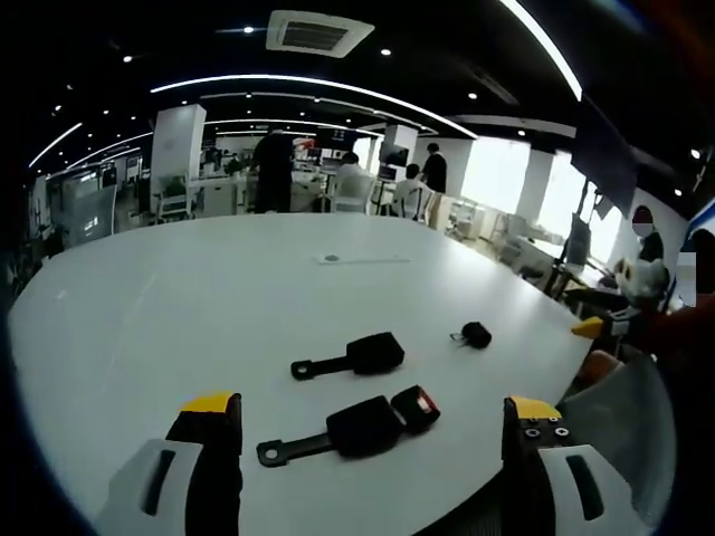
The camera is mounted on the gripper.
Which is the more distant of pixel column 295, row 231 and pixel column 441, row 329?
Pixel column 295, row 231

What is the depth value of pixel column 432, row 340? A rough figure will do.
41 cm

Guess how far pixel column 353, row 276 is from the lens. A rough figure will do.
59 cm

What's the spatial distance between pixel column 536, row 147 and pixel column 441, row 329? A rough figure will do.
510 cm

